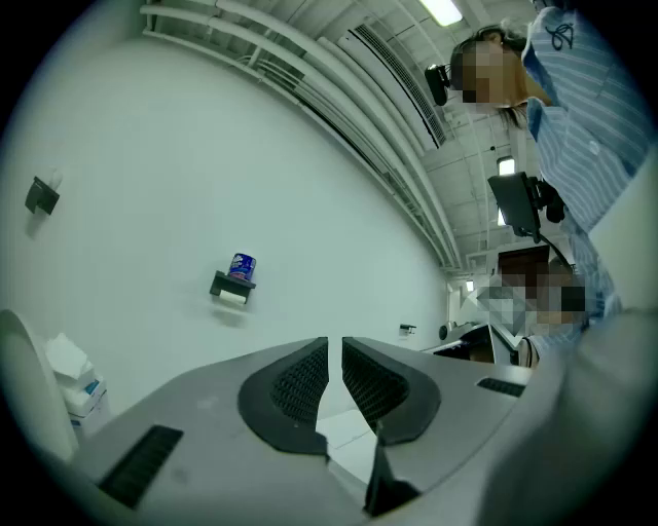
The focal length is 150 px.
Which is more close to camera, the blue roll at pixel [242, 266] or the surface at [446, 209]? Answer in a sentence.
Answer:
The blue roll at pixel [242, 266] is closer to the camera.
the surface at [445, 280] or the holder at pixel [231, 288] nearer to camera
Tell me briefly.
Answer:
The holder at pixel [231, 288], it seems.
Which object, the surface at [428, 264] or the surface at [250, 251], has more distance to the camera? Answer in a sentence.
Answer:
I'd go with the surface at [428, 264].
